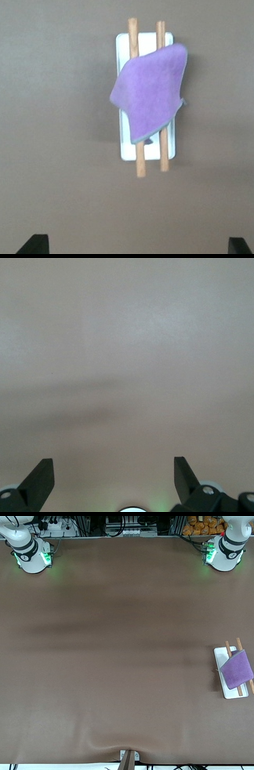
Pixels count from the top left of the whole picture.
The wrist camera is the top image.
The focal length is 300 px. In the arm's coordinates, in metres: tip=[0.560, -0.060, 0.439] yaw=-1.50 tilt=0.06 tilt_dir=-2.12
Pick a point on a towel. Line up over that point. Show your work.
Towel: at (150, 92)
Where the gripper would land: (142, 153)
Gap right in the image: about 0.015 m
Gap up in the image: about 0.094 m
Image right, in the arm's axes = (cos(yaw), sin(yaw)) = (cos(-1.50), sin(-1.50)) = (0.071, -0.997)
Image up, in the arm's axes = (-sin(yaw), cos(yaw)) = (0.997, 0.071)
Move = gap right * image right + gap up * image up = 0.015 * (0.071, -0.997) + 0.094 * (0.997, 0.071) = (0.095, -0.008) m
Target = tip + move = (0.560, -0.060) + (0.095, -0.008) = (0.655, -0.068) m
Length of the move = sqrt(0.095^2 + (-0.008)^2) = 0.095 m
Lined up to begin with (within 0.02 m)? 0.095 >= 0.02, so no
